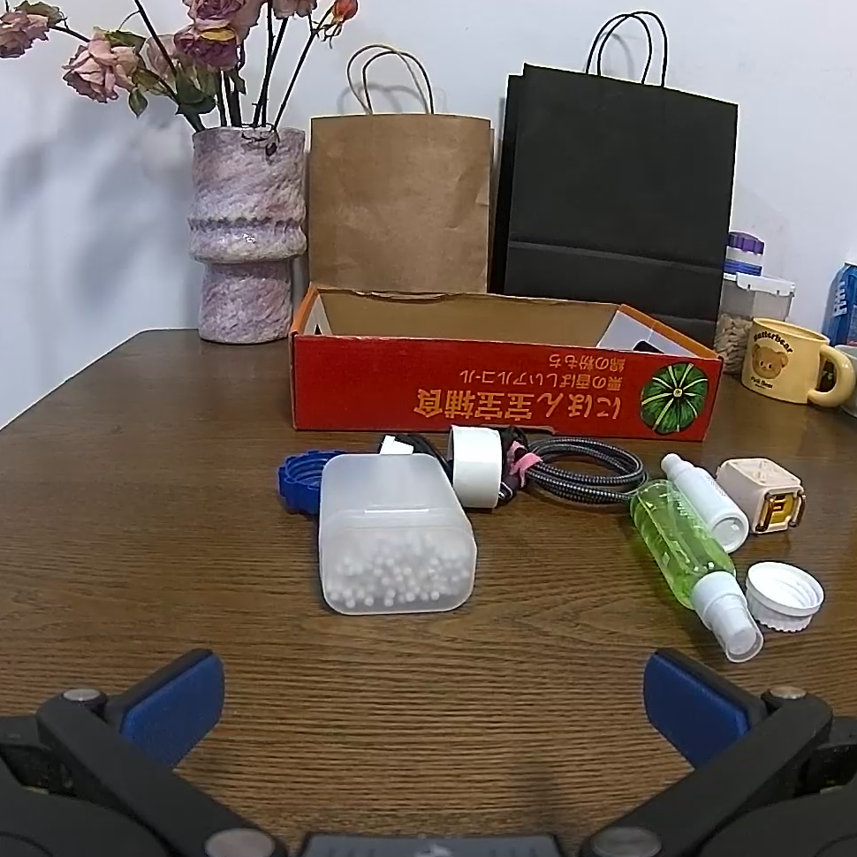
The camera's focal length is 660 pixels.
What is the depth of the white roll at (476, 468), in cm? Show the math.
Real size ~ 4.4 cm
Edge pixels: (476, 427), (476, 507)
Size in pixels = 507 - 427 = 80 px
Depth = focal length * real size / size in pixels = 660 * 4.4 / 80 = 36.3 cm
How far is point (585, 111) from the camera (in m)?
0.615
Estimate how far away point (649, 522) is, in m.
0.337
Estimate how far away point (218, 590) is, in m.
0.292
